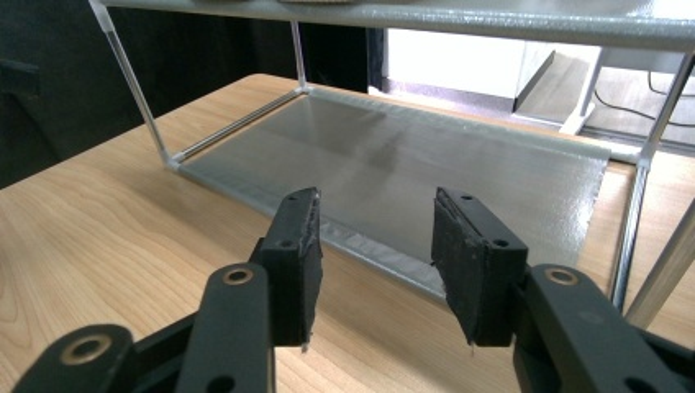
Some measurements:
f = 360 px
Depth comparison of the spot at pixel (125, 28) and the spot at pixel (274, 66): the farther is the spot at pixel (274, 66).
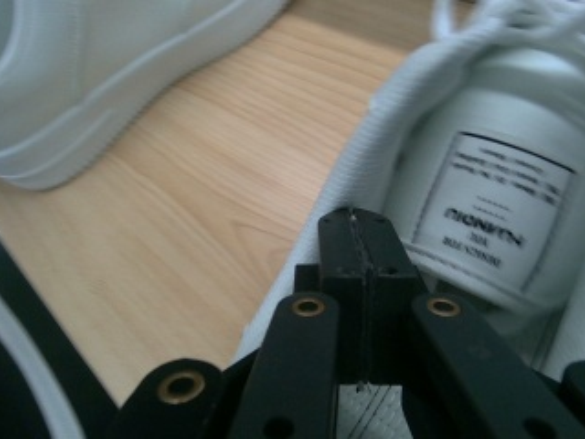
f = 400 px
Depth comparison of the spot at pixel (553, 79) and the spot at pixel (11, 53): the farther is the spot at pixel (11, 53).
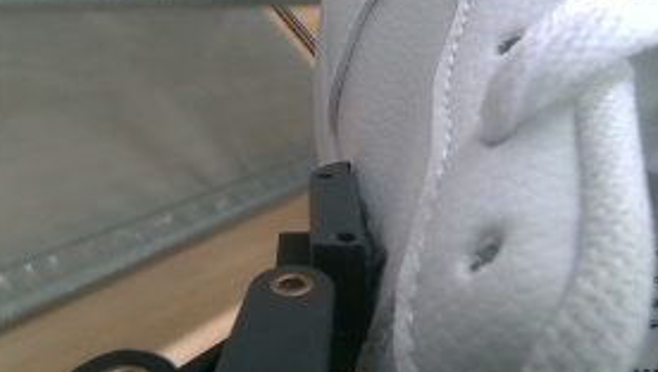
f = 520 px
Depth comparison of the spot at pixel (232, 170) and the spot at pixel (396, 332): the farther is the spot at pixel (232, 170).
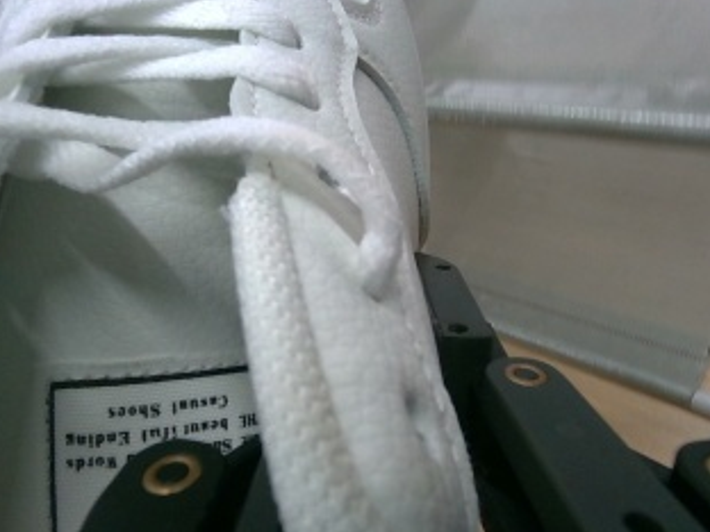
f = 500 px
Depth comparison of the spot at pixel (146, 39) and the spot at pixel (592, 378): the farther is the spot at pixel (592, 378).
